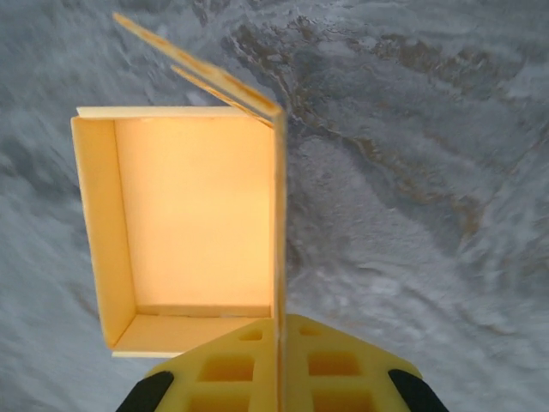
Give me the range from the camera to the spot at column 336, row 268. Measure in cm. 29.6 cm
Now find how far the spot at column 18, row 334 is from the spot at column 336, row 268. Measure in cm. 40.1 cm
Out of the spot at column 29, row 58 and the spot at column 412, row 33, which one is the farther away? The spot at column 29, row 58
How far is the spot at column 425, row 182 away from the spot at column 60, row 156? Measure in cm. 43.6 cm
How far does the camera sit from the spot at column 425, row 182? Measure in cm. 28.3 cm
